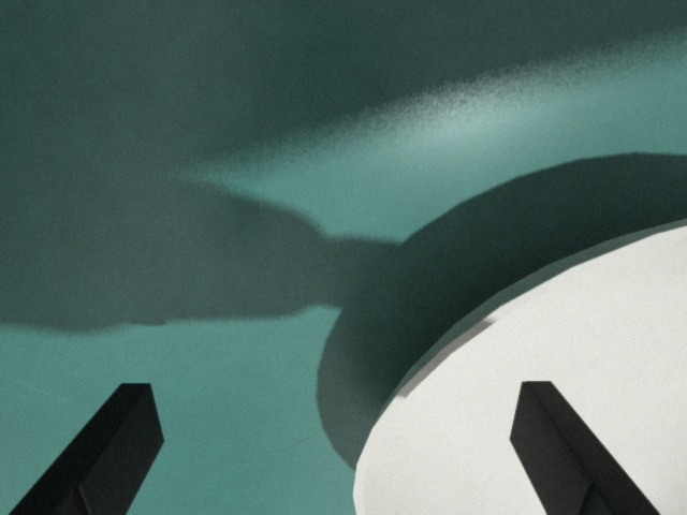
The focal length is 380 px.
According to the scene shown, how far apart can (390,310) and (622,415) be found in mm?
122

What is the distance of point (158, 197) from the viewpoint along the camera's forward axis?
11.0 centimetres

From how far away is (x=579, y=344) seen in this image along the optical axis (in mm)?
143

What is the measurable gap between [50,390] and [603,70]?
0.697ft

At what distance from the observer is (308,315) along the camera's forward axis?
0.442 ft

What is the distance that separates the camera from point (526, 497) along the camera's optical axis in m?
0.183

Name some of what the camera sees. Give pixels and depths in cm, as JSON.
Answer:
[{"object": "bowl", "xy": [566, 341], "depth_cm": 14.2}]

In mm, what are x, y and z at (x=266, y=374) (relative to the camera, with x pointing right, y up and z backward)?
(-30, -46, -148)

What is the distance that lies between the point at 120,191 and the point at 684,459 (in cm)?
25.2

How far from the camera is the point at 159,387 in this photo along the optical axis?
0.149 m

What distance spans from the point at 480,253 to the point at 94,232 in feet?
0.397

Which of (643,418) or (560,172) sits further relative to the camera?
(643,418)

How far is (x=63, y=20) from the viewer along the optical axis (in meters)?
0.087

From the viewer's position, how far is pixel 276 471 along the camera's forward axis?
181 mm

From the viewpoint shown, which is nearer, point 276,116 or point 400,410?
point 276,116

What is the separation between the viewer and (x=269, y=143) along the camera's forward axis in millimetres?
104

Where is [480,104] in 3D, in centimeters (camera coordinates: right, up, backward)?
(3.7, 4.1, -10.1)

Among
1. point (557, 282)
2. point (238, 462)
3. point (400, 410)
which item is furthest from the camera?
point (238, 462)
